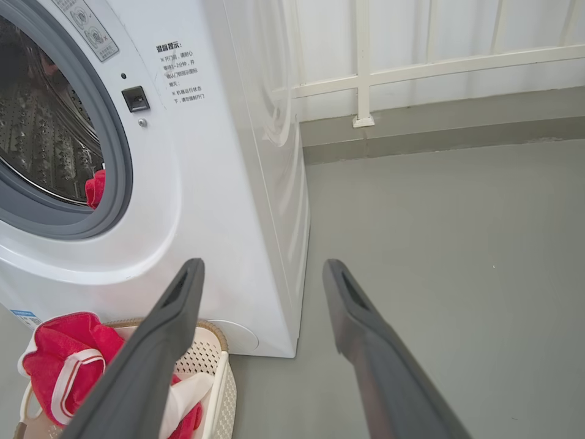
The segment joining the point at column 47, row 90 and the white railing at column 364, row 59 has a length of ninety-three centimetres.
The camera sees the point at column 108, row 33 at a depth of twenty-five centimetres.
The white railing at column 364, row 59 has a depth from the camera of one hundred seven centimetres.
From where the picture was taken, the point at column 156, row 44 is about twenty-three centimetres away.
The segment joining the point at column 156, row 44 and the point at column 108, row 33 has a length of five centimetres.
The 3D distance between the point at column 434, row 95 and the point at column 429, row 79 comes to six centimetres.
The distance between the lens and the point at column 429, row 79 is one hundred twenty-one centimetres.
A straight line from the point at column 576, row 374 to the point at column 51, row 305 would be eighty-six centimetres long.
